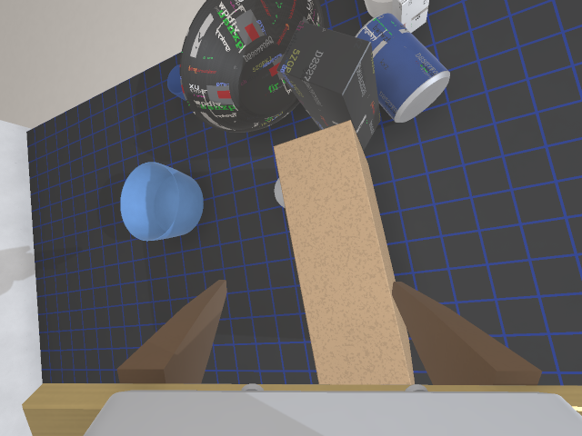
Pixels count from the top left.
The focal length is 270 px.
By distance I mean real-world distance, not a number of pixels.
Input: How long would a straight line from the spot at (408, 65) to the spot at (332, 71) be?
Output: ~124 millimetres.
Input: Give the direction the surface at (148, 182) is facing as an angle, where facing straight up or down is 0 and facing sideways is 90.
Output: ~83°.
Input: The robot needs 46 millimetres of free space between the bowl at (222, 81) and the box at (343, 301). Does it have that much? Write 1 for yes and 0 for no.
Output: 1
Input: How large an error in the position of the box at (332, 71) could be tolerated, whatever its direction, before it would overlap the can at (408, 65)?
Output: ~5 millimetres.
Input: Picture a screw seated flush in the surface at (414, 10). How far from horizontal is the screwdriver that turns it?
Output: ~0°.
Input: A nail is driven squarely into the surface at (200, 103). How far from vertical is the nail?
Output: ~63°.
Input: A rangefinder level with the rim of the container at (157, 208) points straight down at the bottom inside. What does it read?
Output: ~62 millimetres.
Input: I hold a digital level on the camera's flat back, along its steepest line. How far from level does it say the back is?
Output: ~21°.
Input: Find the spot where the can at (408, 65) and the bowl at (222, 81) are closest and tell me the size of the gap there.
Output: ~32 millimetres.
